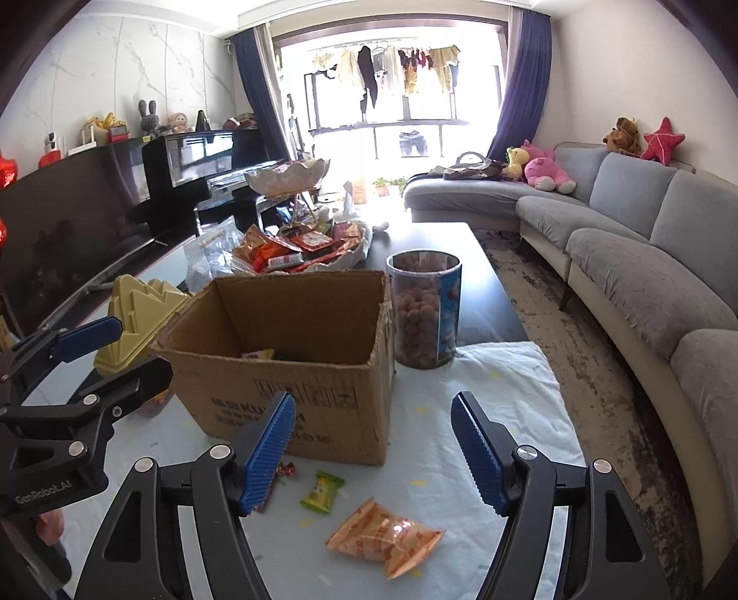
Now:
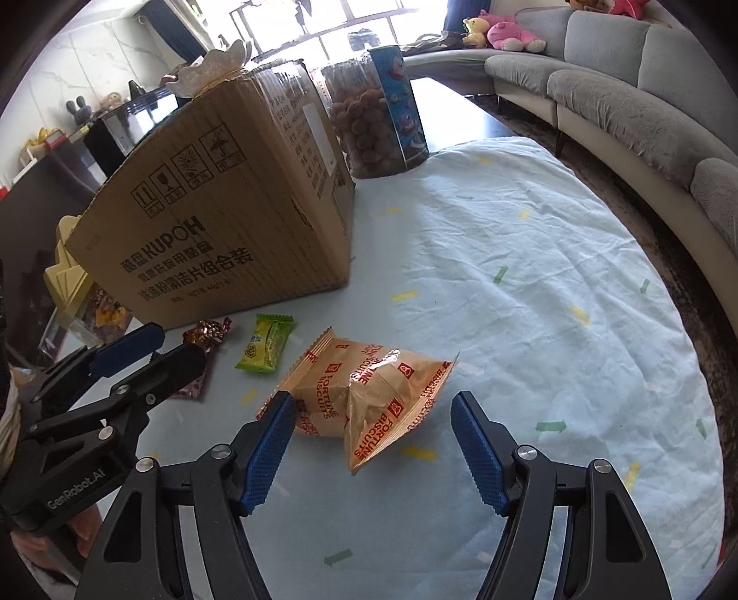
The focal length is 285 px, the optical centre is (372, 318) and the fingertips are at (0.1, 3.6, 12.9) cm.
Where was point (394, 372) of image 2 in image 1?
[413, 537]
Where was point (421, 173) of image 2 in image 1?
[446, 376]
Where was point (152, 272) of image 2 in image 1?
[239, 415]
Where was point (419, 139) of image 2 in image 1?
[452, 344]
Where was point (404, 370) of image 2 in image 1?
[418, 535]
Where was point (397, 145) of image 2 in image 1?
[435, 349]
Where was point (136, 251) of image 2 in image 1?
[233, 401]
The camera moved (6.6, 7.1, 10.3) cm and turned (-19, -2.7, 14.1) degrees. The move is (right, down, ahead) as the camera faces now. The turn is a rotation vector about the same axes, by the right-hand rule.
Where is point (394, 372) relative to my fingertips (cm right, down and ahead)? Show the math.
Same point in image 1: (413, 537)
Lens distortion: too large to triangulate
Depth: about 11.0 cm
Right of the camera = (x - centre x) * depth / focal length = (394 - 372) * 11.0 / 285 = 0.8 cm
Down from the camera = (y - centre y) * depth / focal length = (372 - 318) * 11.0 / 285 = 2.1 cm
From the fingertips = (right, down, depth) - fingertips = (0.8, 2.1, 11.0) - (0.1, 3.6, 12.9) = (0.7, -1.5, -1.9) cm
Between the fingers? no
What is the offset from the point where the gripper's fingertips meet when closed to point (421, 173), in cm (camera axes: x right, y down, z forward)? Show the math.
Same point in image 1: (446, 376)
Lens distortion: too large to triangulate
Depth: about 25.2 cm
Right of the camera: about 4.8 cm
Down from the camera: about -14.3 cm
From the fingertips = (right, down, depth) - fingertips = (4.8, -14.3, 25.2) - (0.1, 3.6, 12.9) = (4.7, -17.9, 12.3) cm
Between the fingers? no
